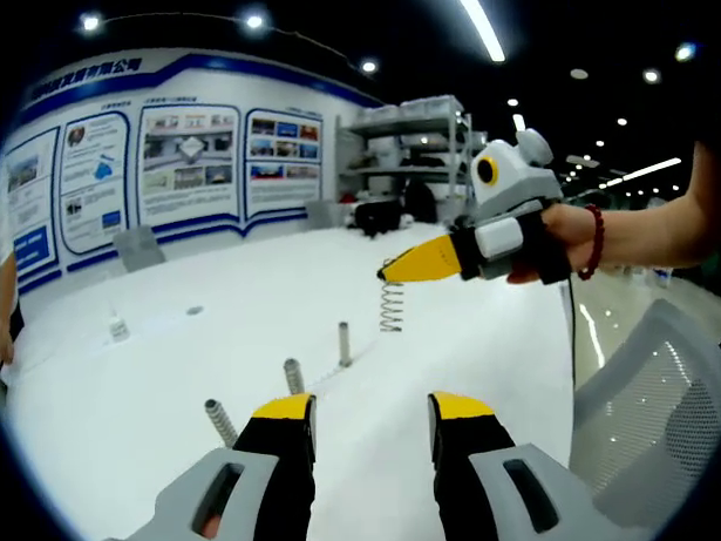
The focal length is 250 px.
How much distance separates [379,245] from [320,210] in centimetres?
169.3

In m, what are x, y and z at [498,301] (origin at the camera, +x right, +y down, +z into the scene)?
(0.294, 0.063, 0.467)

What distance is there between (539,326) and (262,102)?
2.65 metres

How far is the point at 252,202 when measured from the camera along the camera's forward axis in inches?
84.76

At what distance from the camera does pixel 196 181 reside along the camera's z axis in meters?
1.67

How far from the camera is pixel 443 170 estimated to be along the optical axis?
6.751 feet

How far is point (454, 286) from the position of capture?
1.812 ft

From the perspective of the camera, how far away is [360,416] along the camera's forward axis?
21.3 cm

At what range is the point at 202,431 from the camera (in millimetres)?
168

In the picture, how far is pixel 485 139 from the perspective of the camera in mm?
2951

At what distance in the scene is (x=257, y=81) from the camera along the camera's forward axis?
5.766 feet

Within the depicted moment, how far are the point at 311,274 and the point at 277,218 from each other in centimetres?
199.8

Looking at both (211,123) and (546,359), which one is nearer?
(546,359)

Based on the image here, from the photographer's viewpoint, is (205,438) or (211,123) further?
(211,123)

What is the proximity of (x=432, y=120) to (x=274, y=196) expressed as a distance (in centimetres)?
175.5

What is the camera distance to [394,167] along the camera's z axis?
92.99 inches

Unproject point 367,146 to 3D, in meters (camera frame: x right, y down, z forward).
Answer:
(0.089, -1.737, 3.165)

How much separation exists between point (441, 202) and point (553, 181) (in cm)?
231.5

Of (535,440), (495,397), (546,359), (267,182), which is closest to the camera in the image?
(535,440)

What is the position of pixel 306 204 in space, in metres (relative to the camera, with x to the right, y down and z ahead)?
(-0.591, -0.719, 2.612)

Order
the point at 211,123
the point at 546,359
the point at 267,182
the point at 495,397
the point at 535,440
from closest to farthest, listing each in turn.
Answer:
the point at 535,440
the point at 495,397
the point at 546,359
the point at 211,123
the point at 267,182

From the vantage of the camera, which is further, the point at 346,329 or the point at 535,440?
the point at 346,329

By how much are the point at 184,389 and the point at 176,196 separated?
2017 mm
